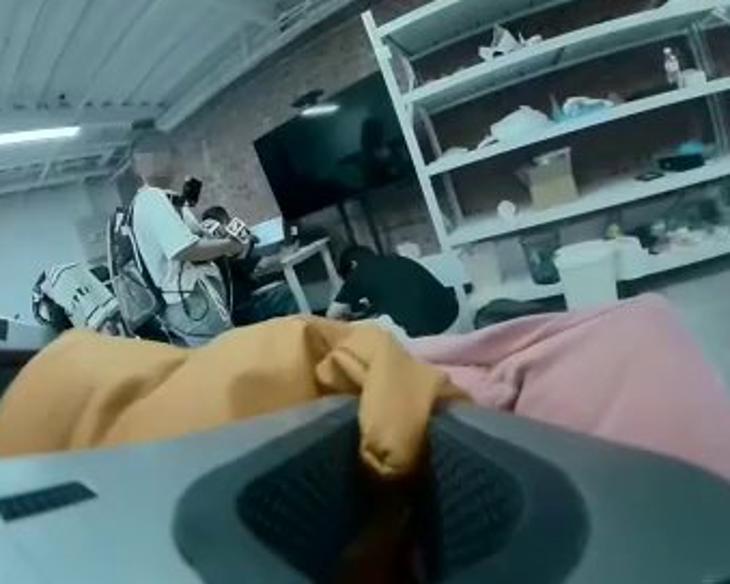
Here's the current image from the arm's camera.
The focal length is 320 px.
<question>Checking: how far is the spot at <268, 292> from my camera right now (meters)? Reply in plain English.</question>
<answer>From where the picture was taken, the spot at <268, 292> is about 2.218 m away.</answer>
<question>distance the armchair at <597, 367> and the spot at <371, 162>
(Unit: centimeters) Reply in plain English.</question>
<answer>The distance of the armchair at <597, 367> from the spot at <371, 162> is about 206.7 cm.</answer>
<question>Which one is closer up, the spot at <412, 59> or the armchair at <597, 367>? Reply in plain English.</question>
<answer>Between the spot at <412, 59> and the armchair at <597, 367>, the lens is nearest to the armchair at <597, 367>.</answer>
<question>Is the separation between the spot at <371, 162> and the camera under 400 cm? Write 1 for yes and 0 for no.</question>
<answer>1</answer>
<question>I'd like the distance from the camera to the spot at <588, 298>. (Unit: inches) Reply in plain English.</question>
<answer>From the lens, the spot at <588, 298> is about 54.7 in away.</answer>
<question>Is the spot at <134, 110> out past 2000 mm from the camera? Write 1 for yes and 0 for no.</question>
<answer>1</answer>
